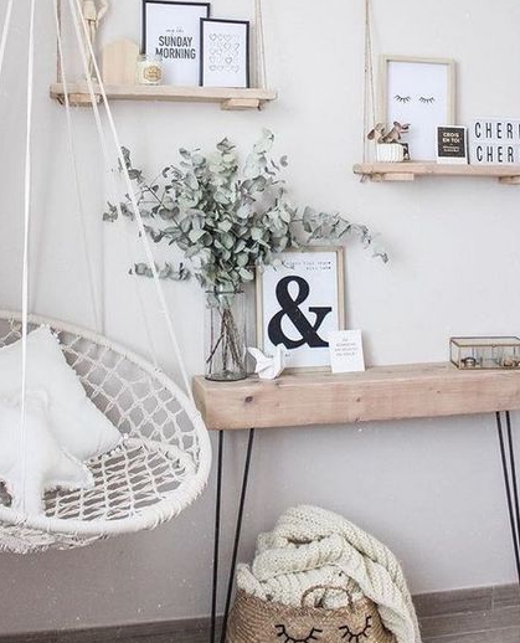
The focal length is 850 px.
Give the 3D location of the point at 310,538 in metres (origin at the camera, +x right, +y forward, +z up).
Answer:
(0.14, 2.33, -0.58)

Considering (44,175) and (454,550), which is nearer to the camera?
(44,175)

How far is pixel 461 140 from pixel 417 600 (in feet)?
4.64

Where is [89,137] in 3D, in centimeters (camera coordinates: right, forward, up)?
(-47, 233, 51)

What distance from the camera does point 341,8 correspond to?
2.49m

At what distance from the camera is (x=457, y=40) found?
8.50 ft

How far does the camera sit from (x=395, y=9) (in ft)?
8.30

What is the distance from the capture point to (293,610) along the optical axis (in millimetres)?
2176

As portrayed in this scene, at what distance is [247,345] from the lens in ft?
8.04

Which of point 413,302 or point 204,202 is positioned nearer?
point 204,202

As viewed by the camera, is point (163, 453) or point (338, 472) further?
point (338, 472)

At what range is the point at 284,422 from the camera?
2.28m

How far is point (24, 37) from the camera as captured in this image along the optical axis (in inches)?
89.0

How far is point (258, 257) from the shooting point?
7.58 ft

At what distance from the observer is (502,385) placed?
8.04ft

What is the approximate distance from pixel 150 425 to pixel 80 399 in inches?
12.6

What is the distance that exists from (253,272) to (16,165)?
0.71 m

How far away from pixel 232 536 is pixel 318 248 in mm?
890

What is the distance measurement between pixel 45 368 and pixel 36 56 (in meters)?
0.85

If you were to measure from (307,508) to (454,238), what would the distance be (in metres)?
0.94

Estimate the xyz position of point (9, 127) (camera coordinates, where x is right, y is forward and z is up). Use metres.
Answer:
(-0.68, 2.27, 0.53)
